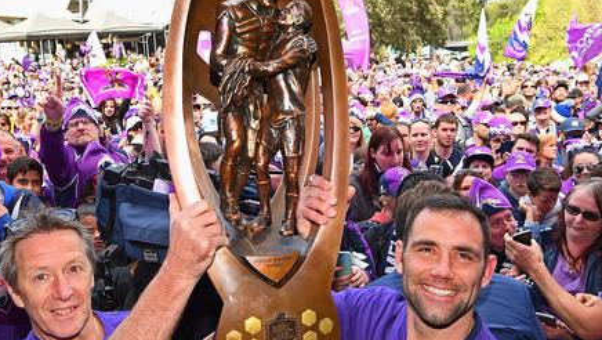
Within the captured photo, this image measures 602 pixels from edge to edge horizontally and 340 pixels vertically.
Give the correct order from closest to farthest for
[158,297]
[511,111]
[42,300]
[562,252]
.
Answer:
[158,297] < [42,300] < [562,252] < [511,111]

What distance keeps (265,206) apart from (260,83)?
43 cm

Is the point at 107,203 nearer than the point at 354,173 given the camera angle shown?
Yes

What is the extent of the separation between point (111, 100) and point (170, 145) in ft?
23.0

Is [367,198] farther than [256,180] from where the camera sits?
Yes

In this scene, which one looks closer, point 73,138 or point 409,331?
point 409,331

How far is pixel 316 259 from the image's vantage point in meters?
2.51

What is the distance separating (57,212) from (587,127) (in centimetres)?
919

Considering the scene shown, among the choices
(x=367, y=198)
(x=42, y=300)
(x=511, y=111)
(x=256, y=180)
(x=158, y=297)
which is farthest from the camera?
(x=511, y=111)

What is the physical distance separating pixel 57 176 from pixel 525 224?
3.58 meters

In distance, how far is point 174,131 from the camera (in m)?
2.52

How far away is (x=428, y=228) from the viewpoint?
237cm

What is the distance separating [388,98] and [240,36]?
1138 centimetres

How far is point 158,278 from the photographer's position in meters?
1.95

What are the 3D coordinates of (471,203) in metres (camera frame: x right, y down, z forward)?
(0.54, 0.11, 2.44)

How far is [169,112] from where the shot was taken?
2.53m

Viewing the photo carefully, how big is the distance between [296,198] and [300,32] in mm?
561

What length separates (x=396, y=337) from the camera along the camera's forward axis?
2450mm

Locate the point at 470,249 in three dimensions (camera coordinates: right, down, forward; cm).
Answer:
(51, 24, 234)

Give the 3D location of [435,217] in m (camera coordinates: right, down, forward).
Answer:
(0.42, 0.15, 2.39)

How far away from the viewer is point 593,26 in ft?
51.0

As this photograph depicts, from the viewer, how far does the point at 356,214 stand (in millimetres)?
5804

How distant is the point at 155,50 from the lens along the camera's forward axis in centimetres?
4697
